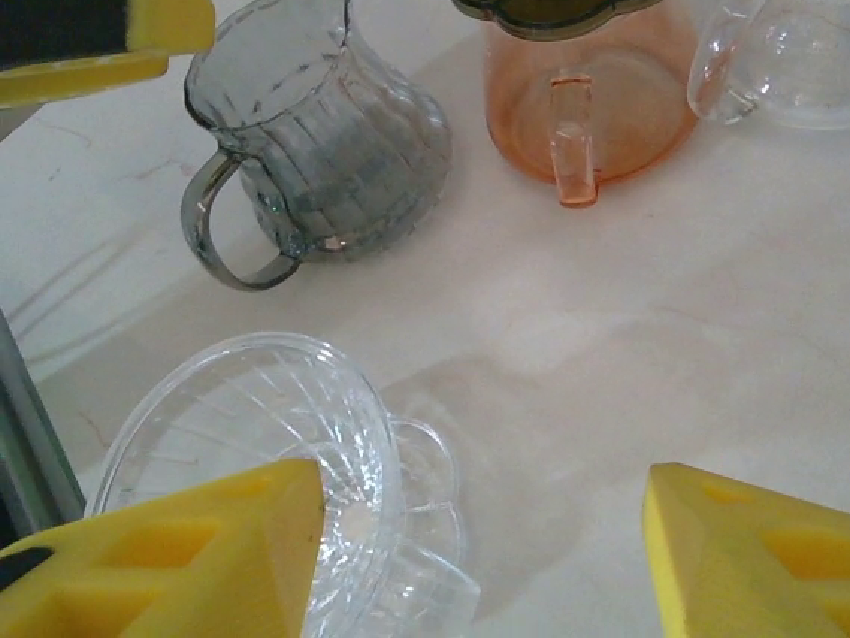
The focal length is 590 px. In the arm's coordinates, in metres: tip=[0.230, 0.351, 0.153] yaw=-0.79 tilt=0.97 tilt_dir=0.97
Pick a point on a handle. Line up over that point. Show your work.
Handle: pixel (714, 100)
Going straight down, the gripper lands at: (583, 541)
Error right in the image ≈ 0.071 m
Error up in the image ≈ 0.166 m
Image right, in the arm's axes = (cos(yaw), sin(yaw)) = (cos(-0.79), sin(-0.79)) = (0.704, -0.710)
Image up, in the arm's axes = (-sin(yaw), cos(yaw)) = (0.710, 0.704)
Move = error right × image right + error up × image up = 0.071 × (0.704, -0.710) + 0.166 × (0.710, 0.704) = (0.168, 0.066) m
Goal = tip + move = (0.230, 0.351) + (0.168, 0.066) = (0.398, 0.417) m
Distance to move = √(0.168² + 0.066²) = 0.180 m
Lined up before moving (within 0.02 m)? 0.180 ≥ 0.02, so no
